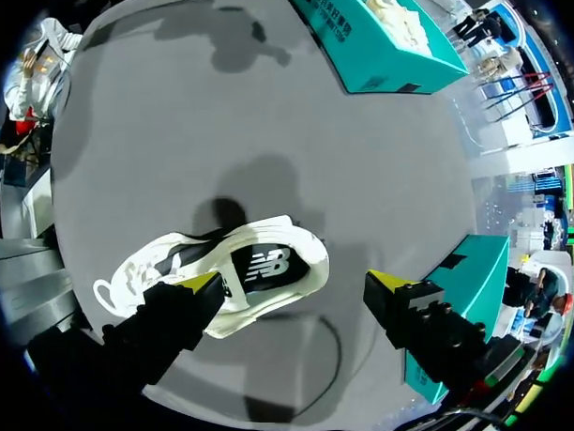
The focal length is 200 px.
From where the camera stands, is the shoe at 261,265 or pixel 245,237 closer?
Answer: Should be pixel 245,237.
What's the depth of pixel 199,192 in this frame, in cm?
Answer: Depth: 24.5cm.
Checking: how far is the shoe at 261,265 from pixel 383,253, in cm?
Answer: Roughly 20.9cm.
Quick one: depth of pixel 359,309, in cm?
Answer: 30.0cm or so.
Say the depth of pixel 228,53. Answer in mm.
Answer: I'd say 244mm.
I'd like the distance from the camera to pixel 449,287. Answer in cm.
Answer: 26.1cm from the camera.
